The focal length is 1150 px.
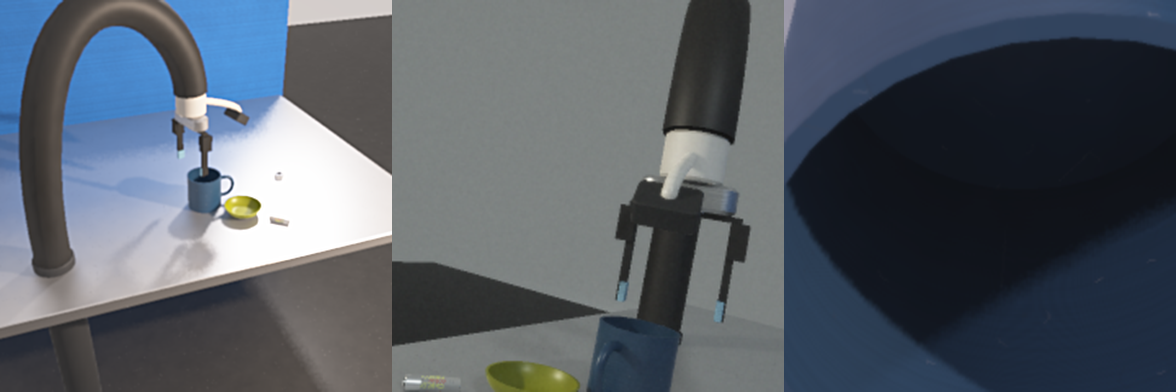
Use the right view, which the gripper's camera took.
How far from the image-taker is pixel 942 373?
18.9cm

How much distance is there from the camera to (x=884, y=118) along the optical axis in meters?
0.227

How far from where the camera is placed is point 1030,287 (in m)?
0.212

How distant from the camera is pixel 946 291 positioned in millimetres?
206

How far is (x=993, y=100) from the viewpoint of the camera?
225 mm

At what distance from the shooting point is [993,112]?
0.742 ft

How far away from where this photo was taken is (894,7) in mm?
137
